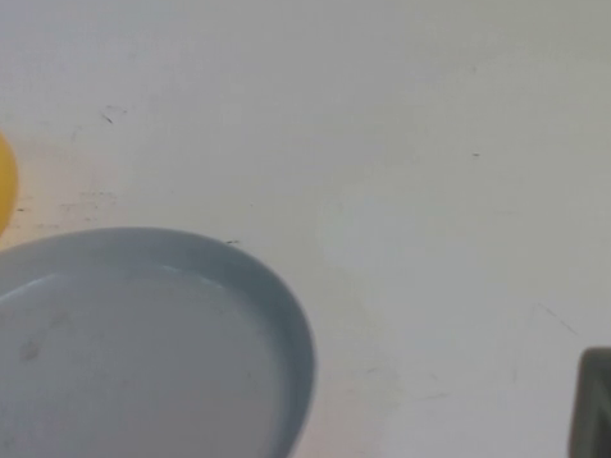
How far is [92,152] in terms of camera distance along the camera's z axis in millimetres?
416

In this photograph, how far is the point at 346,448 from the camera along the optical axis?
0.871 feet

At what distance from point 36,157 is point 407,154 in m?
0.195

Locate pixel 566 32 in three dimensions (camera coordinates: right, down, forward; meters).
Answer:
(0.180, -0.135, 0.532)

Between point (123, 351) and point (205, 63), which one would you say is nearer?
point (123, 351)

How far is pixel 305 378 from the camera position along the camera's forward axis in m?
0.276

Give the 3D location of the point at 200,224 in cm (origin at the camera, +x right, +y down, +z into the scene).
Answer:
(-5.0, -0.2, 36.6)

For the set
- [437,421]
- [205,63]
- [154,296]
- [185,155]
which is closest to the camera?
[437,421]

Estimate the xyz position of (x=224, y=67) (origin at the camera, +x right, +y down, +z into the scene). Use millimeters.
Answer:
(-51, -102, 494)

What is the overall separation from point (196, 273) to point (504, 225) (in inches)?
5.76

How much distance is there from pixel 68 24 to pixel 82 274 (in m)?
0.274

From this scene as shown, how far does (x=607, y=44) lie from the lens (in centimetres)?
51.7

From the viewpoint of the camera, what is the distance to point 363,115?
446 mm

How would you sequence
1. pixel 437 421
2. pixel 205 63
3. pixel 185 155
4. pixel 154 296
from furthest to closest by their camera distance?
1. pixel 205 63
2. pixel 185 155
3. pixel 154 296
4. pixel 437 421

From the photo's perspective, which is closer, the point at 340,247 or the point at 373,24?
the point at 340,247

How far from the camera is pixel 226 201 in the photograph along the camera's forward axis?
381 mm

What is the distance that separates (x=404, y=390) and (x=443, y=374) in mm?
18

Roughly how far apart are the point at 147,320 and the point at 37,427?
5.9cm

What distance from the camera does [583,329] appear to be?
30.9cm

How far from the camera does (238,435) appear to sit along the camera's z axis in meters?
0.266

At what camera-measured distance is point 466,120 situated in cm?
44.0

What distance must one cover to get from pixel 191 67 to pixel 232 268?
0.216 meters

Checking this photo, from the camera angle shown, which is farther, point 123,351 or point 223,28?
point 223,28
